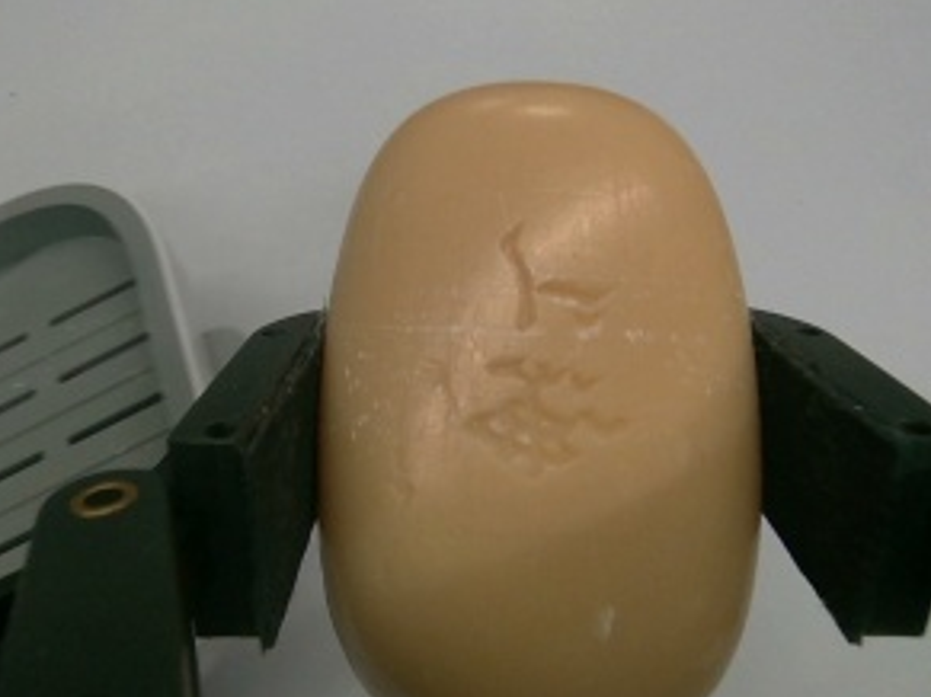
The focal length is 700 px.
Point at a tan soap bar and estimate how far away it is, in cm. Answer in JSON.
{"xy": [539, 404], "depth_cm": 7.7}
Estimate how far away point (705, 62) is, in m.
0.282
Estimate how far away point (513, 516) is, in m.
0.074
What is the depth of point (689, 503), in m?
0.076
